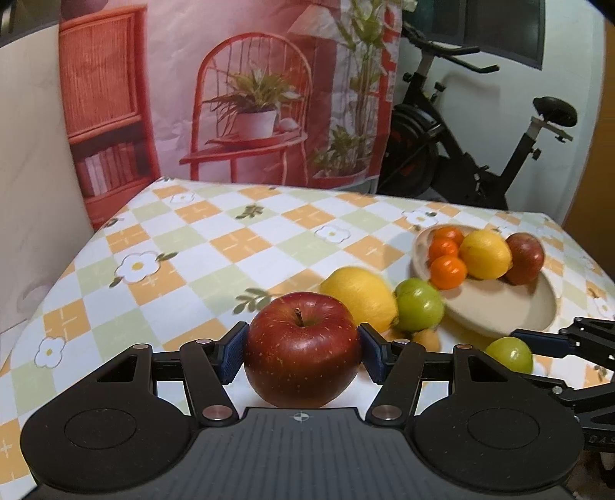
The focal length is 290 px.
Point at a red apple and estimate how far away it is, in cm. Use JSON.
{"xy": [302, 355], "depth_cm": 11.3}
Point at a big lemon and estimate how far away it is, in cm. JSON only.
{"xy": [361, 290], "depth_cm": 20.7}
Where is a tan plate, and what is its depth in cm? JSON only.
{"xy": [492, 308], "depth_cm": 25.7}
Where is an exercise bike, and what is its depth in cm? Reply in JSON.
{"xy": [413, 165], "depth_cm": 128.3}
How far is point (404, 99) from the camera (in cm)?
117.2
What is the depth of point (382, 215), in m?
0.41
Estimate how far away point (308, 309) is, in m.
0.14
